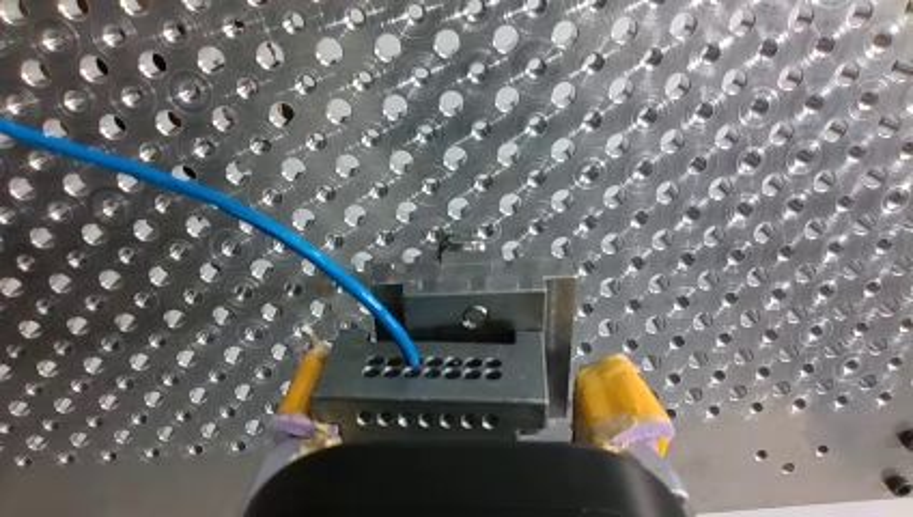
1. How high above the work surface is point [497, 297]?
Its height is 0.120 meters.
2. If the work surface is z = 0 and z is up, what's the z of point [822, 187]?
Its height is 0.000 meters.
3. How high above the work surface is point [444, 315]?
It's 0.119 meters up.
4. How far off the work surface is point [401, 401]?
Its height is 0.137 meters.
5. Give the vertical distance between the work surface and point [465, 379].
It's 0.134 meters up.
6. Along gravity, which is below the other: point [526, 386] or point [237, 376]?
Point [237, 376] is lower.
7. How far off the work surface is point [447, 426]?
It's 0.139 meters up.
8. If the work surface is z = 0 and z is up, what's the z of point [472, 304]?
Its height is 0.119 meters.
